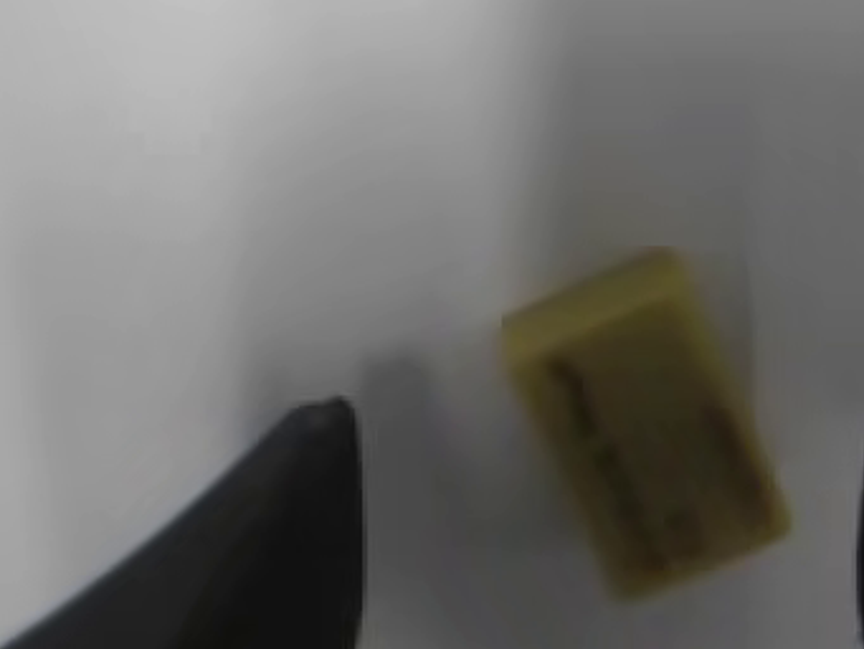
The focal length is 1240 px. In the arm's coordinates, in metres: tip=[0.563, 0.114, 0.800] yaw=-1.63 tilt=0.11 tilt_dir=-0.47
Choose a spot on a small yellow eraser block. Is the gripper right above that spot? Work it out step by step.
Small yellow eraser block: at (619, 371)
Going straight down, the gripper lands at: (605, 472)
Error right in the picture ≈ 0.001 m
Error up in the picture ≈ 0.011 m
Picture right, in the arm's axes = (cos(yaw), sin(yaw)) = (cos(-1.63), sin(-1.63)) = (-0.059, -0.998)
Picture up, in the arm's axes = (-sin(yaw), cos(yaw)) = (0.998, -0.059)
Move = error right * picture right + error up * picture up = 0.001 * (-0.059, -0.998) + 0.011 * (0.998, -0.059) = (0.011, -0.002) m
Target = tip + move = (0.563, 0.114) + (0.011, -0.002) = (0.574, 0.112) m
Distance to move = sqrt(0.011^2 + (-0.002)^2) = 0.011 m
Lined up (within 0.02 m)? 0.011 < 0.02, so yes
